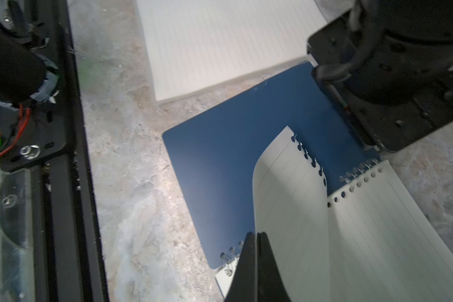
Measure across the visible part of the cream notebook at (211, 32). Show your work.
Real size ≈ 26.1 cm
Edge pixels: (146, 49), (316, 6)
Size in pixels = √((316 - 146)² + (49 - 6)²) = 175 px
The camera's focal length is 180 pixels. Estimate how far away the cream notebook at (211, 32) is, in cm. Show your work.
Depth = focal length · real size / size in pixels = 180 · 26.1 / 175 = 26.8 cm
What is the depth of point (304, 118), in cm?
22.0
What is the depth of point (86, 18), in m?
0.27
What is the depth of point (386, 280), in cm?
17.3
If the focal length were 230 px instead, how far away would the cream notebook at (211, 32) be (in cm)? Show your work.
Depth = focal length · real size / size in pixels = 230 · 26.1 / 175 = 34.3 cm
